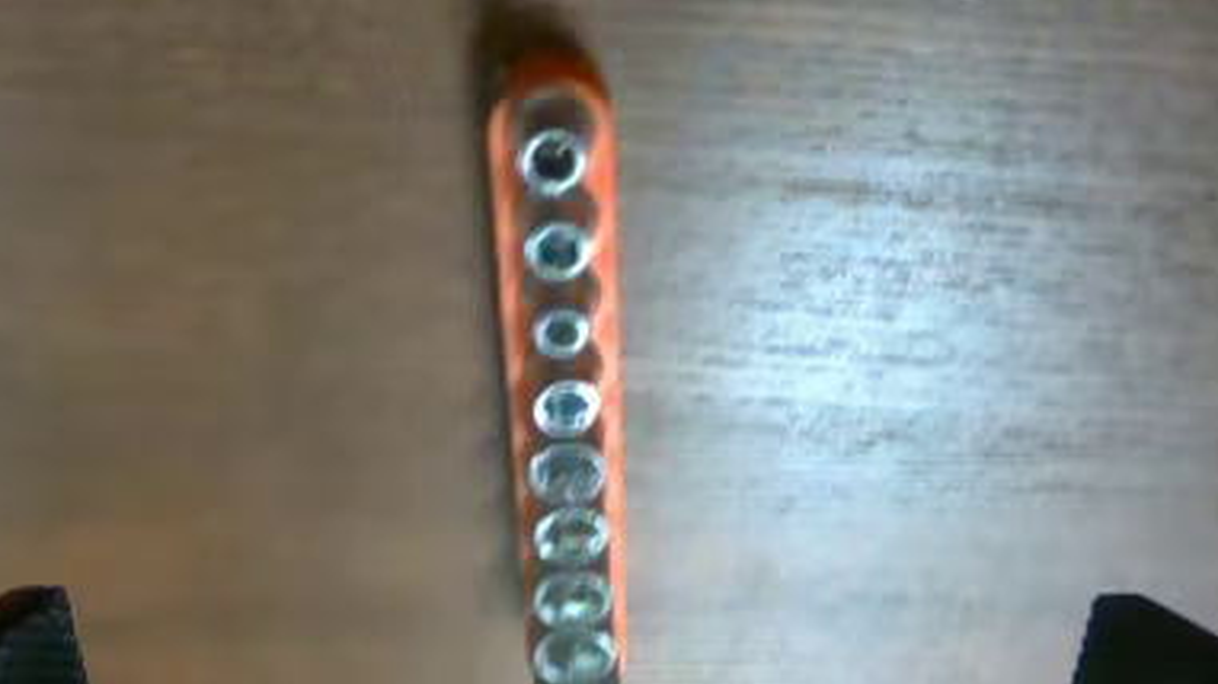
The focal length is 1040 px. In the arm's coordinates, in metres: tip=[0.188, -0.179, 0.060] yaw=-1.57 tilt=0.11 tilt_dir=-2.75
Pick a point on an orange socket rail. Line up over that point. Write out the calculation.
Orange socket rail: at (551, 119)
Spot straight below the gripper: (551, 326)
Gap right in the picture ≈ 0.000 m
Gap up in the picture ≈ 0.027 m
Picture right, in the arm's axes = (cos(yaw), sin(yaw)) = (cos(-1.57), sin(-1.57)) = (0.001, -1.000)
Picture up, in the arm's axes = (-sin(yaw), cos(yaw)) = (1.000, 0.001)
Move = gap right × picture right + gap up × picture up = 0.000 × (0.001, -1.000) + 0.027 × (1.000, 0.001) = (0.027, 0.000) m
Target = tip + move = (0.188, -0.179) + (0.027, 0.000) = (0.215, -0.179) m
Length of the move = √(0.027² + 0.000²) = 0.027 m
Lined up to begin with (within 0.02 m)? 0.027 ≥ 0.02, so no
